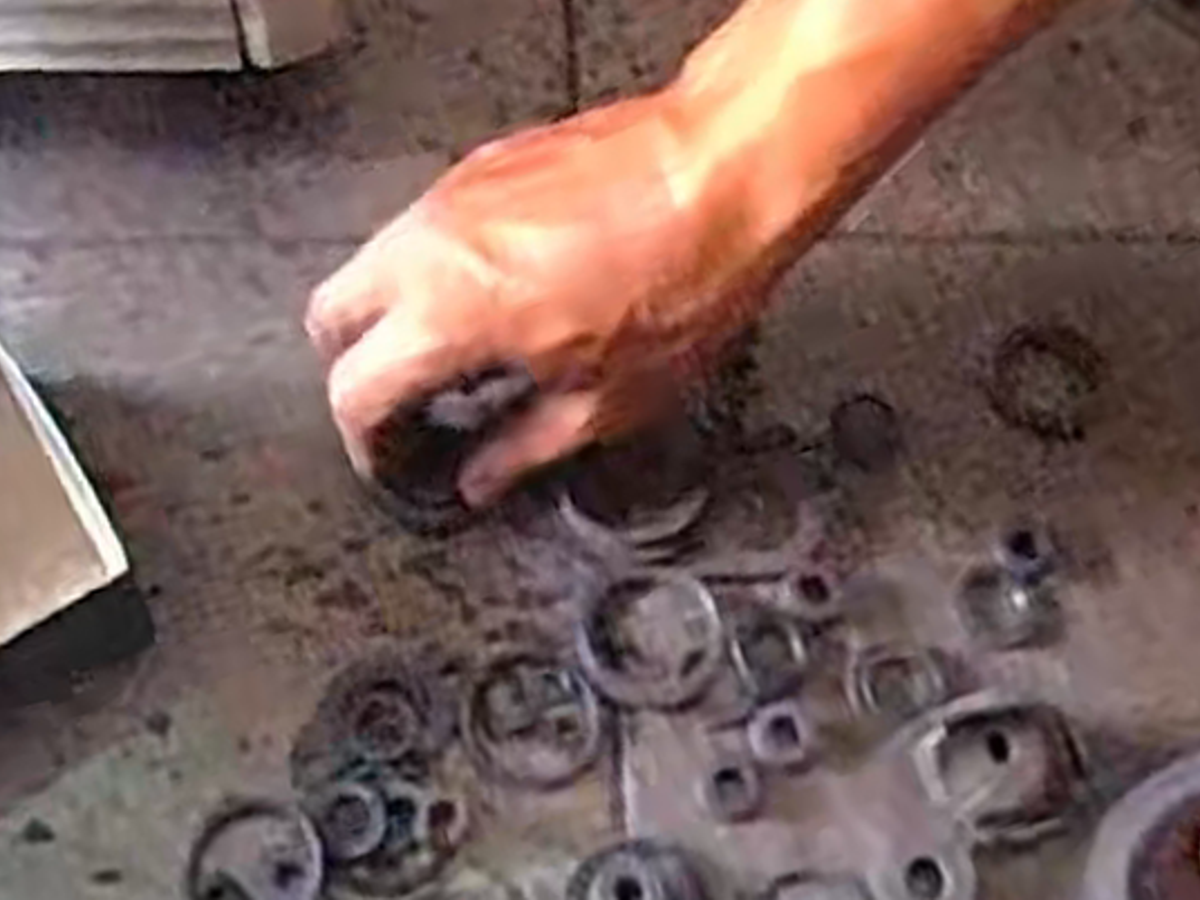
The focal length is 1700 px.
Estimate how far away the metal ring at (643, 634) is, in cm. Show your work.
Edge pixels: (578, 641), (725, 641)
Physical size ~ 4.1 cm
Size in pixels = 725 - 578 = 147 px
Distance from the camera = focal length * physical size / size in pixels = 1700 * 4.1 / 147 = 47.4 cm
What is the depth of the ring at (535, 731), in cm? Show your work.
Edge pixels: (465, 723), (606, 723)
Physical size ~ 3.9 cm
Size in pixels = 606 - 465 = 141 px
Distance from the camera = focal length * physical size / size in pixels = 1700 * 3.9 / 141 = 47.0 cm
